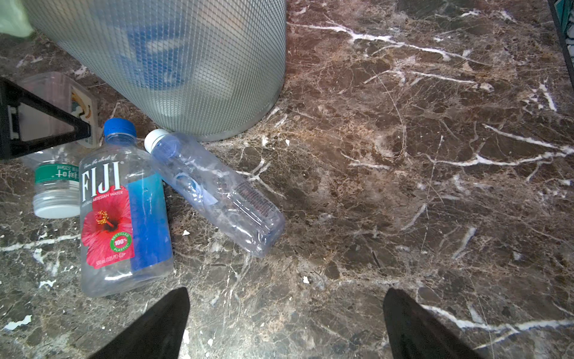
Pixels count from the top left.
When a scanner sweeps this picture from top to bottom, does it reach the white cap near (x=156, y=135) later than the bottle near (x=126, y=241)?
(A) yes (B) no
B
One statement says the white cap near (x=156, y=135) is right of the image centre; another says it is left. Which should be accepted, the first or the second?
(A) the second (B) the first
A
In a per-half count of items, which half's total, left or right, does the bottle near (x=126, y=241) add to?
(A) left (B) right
A
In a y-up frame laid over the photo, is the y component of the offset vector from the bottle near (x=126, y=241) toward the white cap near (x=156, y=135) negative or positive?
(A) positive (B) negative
A
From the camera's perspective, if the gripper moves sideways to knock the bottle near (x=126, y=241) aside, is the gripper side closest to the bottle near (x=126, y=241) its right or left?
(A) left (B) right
A
